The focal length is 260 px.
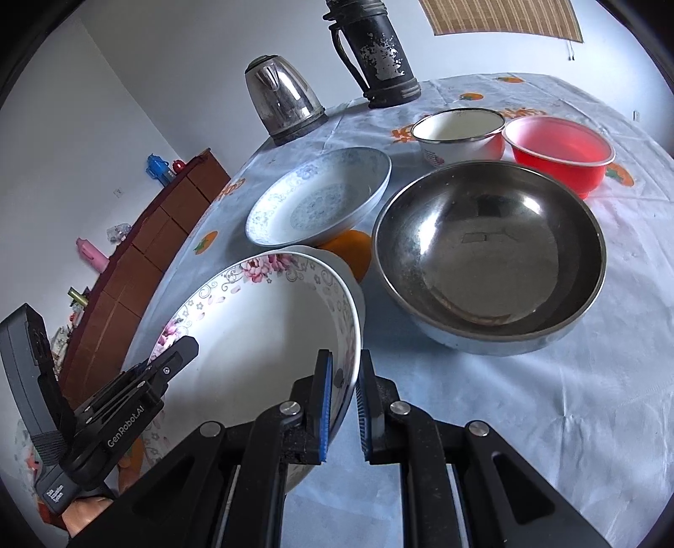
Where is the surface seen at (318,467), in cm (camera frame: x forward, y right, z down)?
(13.2, -1.3, 10.9)

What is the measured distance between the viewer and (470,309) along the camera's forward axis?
129mm

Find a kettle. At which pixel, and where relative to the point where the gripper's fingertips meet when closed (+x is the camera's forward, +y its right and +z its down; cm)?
(282, 100), offset (36.3, -13.9, -49.3)

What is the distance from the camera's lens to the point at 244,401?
15.8cm

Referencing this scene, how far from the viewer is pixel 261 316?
0.188 metres

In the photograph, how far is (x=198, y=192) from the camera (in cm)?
193.6

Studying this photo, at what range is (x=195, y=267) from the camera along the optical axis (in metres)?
0.359

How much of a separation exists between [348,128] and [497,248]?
17.26 inches

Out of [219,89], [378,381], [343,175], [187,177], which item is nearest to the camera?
[378,381]

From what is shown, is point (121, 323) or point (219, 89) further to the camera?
point (219, 89)

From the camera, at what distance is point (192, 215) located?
75.00 inches

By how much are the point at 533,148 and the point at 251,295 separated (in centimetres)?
31.1

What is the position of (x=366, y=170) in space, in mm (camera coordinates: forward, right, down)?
(285, 32, -143)

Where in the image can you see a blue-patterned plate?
(319, 197)

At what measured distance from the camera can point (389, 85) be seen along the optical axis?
16.51 inches

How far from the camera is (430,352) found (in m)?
0.148

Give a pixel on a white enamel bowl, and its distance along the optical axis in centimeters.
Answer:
(458,130), 24.0 centimeters

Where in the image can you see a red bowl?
(555,147)

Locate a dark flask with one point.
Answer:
(374, 50)

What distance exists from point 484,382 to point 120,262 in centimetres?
202.6

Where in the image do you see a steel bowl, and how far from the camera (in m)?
(488, 252), 0.139 m

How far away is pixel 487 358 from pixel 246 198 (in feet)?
1.471

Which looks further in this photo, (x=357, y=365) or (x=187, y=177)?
(x=187, y=177)
